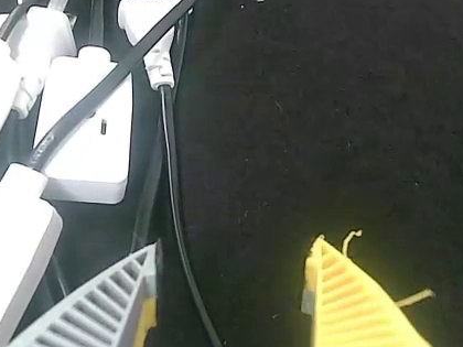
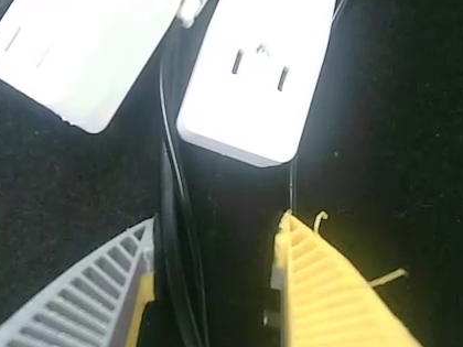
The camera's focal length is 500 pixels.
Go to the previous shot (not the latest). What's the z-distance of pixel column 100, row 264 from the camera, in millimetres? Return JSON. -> {"estimate_mm": 167}
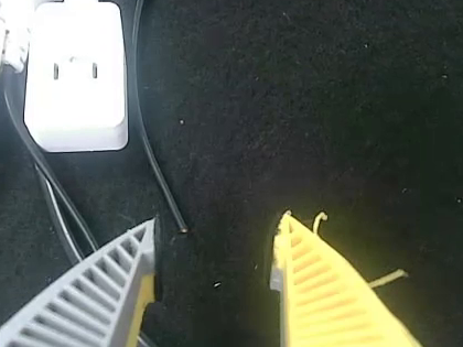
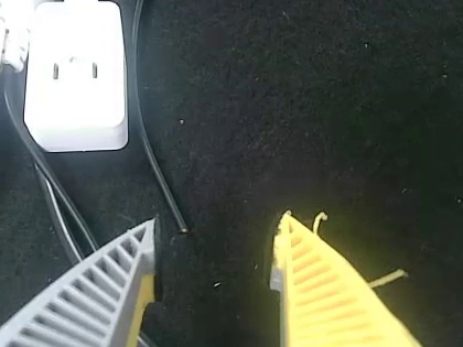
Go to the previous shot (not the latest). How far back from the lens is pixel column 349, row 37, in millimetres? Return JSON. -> {"estimate_mm": 206}
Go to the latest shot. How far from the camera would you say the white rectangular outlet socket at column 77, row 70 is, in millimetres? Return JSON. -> {"estimate_mm": 157}
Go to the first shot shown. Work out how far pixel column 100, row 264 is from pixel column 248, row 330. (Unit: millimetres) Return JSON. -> {"estimate_mm": 55}
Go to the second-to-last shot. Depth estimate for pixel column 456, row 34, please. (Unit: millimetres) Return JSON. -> {"estimate_mm": 212}
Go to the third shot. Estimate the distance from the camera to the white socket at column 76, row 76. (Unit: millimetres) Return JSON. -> {"estimate_mm": 157}
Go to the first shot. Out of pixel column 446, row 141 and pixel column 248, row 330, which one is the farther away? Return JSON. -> {"estimate": "pixel column 446, row 141"}
